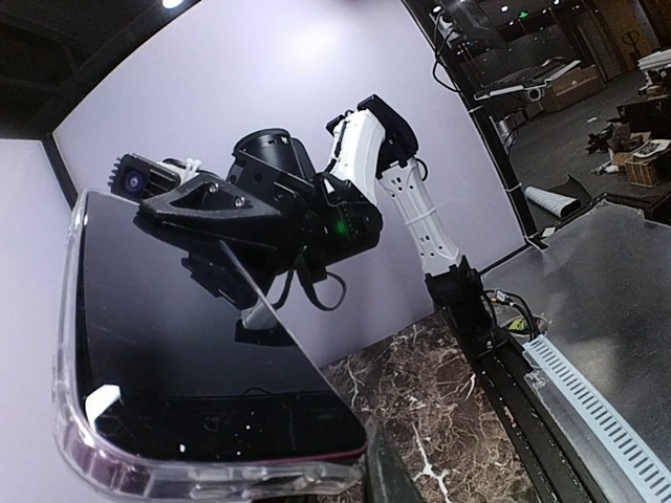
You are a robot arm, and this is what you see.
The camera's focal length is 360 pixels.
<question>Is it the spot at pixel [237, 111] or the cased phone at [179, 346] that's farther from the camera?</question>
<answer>spot at pixel [237, 111]</answer>
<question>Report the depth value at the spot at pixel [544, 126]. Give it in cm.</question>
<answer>516.7</answer>
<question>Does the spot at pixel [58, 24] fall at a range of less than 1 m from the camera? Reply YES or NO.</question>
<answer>NO</answer>
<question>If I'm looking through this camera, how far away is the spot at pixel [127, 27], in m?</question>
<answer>1.976</answer>
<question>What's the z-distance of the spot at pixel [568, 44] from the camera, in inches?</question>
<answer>158.9</answer>
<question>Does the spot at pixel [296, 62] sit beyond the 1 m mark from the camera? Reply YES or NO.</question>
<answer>NO</answer>
